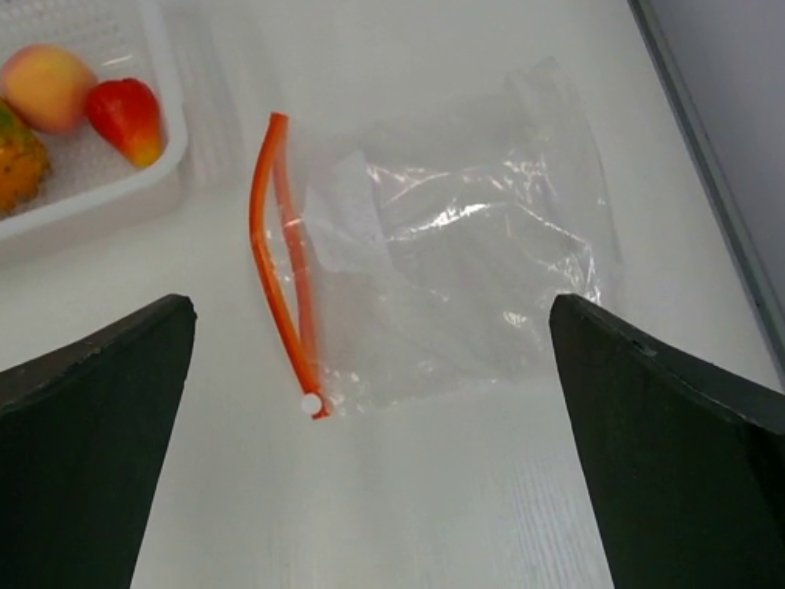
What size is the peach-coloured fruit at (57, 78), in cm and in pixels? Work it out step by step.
Actual size: about 6.9 cm
Opposite edges: (20, 116), (78, 58)
Apparent size = sqrt((78 - 20)^2 + (116 - 58)^2) = 82 px
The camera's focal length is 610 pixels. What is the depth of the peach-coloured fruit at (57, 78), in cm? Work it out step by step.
Distance = focal length * actual size / apparent size = 610 * 6.9 / 82 = 51.3 cm
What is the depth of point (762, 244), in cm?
50.2
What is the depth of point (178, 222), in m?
0.524
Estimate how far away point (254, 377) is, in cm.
46.2
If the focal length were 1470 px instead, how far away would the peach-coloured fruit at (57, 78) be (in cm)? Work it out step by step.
Distance = focal length * actual size / apparent size = 1470 * 6.9 / 82 = 123.7 cm
